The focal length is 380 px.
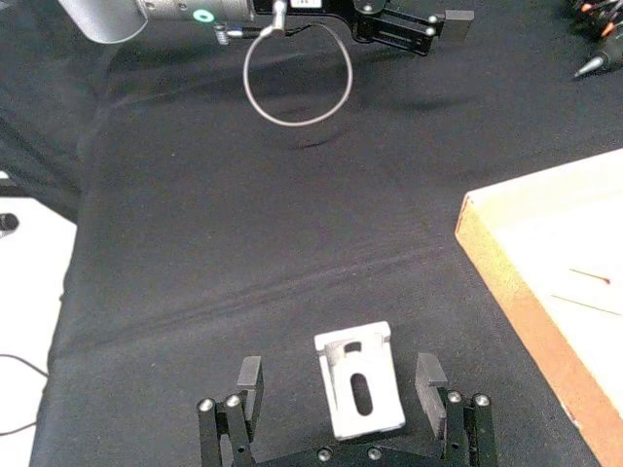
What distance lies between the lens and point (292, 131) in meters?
0.339

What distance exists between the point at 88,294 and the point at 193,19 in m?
0.208

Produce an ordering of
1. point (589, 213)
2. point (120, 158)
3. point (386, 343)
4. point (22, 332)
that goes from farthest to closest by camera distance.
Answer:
point (22, 332) > point (120, 158) > point (589, 213) > point (386, 343)

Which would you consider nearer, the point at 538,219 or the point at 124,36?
the point at 538,219

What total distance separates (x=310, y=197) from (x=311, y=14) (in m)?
0.129

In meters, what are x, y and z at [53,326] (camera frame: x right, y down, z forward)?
(-0.730, 0.262, 1.076)

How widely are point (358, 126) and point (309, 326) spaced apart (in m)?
0.187

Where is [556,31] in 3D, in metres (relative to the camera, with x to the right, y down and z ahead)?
(0.257, -0.212, 0.397)

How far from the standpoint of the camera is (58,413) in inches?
8.43

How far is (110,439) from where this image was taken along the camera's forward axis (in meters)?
0.203

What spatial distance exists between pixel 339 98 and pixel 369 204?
0.134 meters

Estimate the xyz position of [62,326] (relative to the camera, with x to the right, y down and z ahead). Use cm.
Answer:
(-16.2, 6.0, 24.8)

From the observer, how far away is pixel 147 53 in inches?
17.67

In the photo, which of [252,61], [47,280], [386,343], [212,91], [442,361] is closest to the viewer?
[386,343]

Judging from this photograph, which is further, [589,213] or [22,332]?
[22,332]

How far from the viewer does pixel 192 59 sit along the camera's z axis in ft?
1.411

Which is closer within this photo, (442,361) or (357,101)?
(442,361)

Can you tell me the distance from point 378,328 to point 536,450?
0.096 m

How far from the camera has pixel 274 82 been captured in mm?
388

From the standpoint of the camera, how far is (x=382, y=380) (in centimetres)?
19.6

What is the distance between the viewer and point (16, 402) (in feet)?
3.158

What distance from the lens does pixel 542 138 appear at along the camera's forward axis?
306 mm

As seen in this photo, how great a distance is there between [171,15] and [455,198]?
0.796 ft
